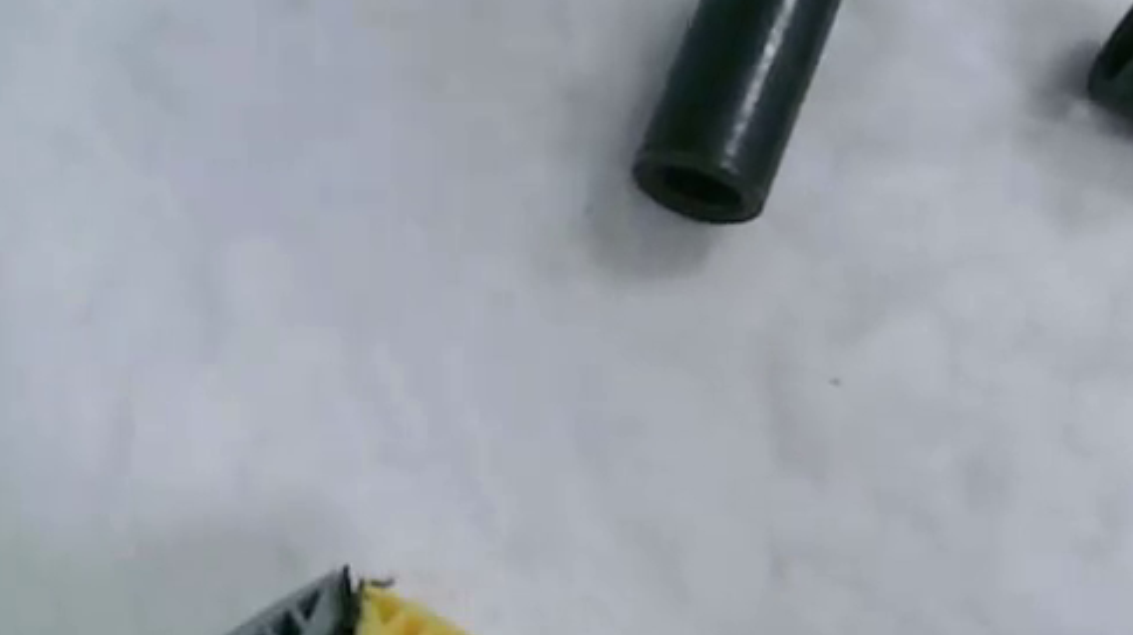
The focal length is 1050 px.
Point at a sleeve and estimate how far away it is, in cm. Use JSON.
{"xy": [741, 78], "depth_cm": 13.3}
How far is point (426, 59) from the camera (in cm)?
15.1
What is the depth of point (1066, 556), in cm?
13.9
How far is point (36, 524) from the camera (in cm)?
14.4
